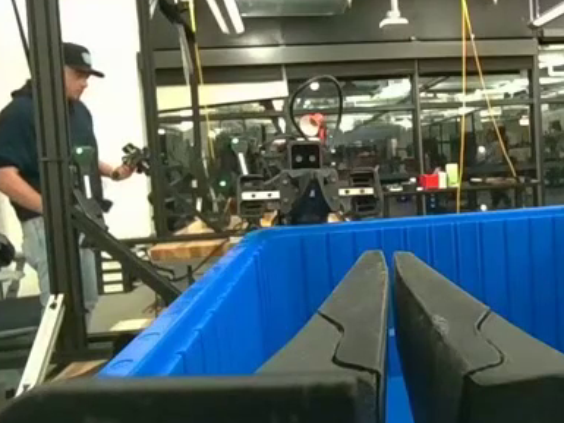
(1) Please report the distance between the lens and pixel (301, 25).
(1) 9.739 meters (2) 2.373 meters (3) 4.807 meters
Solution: 3
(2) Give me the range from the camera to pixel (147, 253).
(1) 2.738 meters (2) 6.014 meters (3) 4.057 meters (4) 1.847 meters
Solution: 4
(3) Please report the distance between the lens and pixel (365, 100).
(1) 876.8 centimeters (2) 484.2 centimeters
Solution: 2
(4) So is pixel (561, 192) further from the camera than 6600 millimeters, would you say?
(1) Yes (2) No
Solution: 2
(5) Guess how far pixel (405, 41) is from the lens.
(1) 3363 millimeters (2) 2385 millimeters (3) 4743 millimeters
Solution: 3
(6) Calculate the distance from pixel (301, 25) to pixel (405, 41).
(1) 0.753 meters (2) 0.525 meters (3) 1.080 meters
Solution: 3
